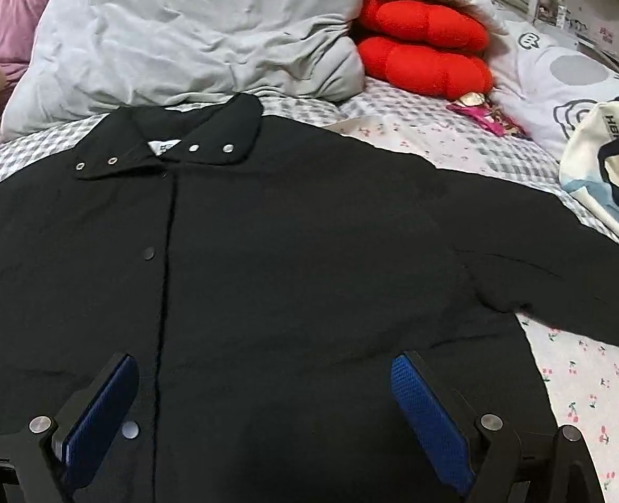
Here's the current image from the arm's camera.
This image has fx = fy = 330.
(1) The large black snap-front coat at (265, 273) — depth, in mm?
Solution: Roughly 250 mm from the viewpoint.
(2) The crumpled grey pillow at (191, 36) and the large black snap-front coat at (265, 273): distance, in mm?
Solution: Around 536 mm, point to point.
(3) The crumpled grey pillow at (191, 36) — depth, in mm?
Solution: Roughly 502 mm.
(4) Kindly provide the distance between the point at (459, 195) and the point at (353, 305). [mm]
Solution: About 186 mm apart.
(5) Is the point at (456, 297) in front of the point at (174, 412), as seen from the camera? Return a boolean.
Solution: false
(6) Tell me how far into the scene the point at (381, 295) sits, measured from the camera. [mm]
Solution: Depth: 238 mm.
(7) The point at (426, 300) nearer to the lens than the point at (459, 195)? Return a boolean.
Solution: true
